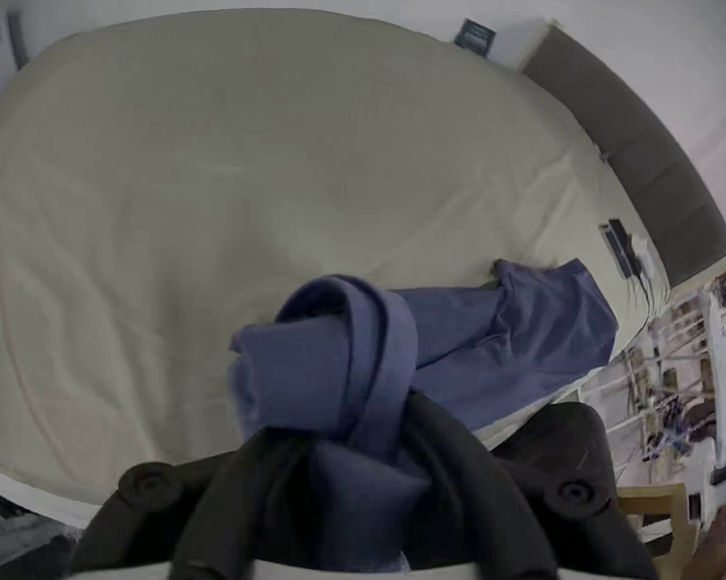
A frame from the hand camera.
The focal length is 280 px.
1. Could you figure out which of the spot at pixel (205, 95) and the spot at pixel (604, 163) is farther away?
The spot at pixel (604, 163) is more distant.
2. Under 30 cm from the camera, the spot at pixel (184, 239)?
yes
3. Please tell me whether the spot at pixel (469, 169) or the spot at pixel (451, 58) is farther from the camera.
My answer is the spot at pixel (451, 58).
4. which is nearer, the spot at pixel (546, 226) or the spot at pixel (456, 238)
It's the spot at pixel (456, 238).
